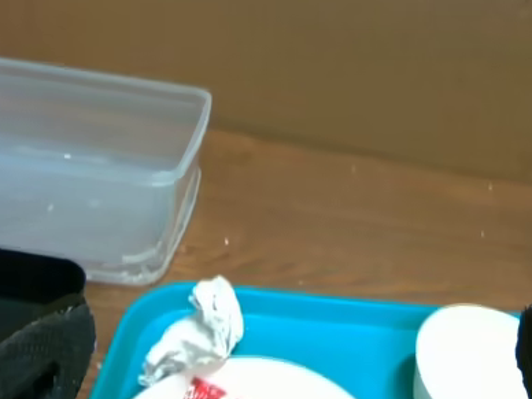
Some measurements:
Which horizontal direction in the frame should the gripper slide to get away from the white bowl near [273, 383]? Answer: right
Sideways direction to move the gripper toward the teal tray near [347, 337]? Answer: right
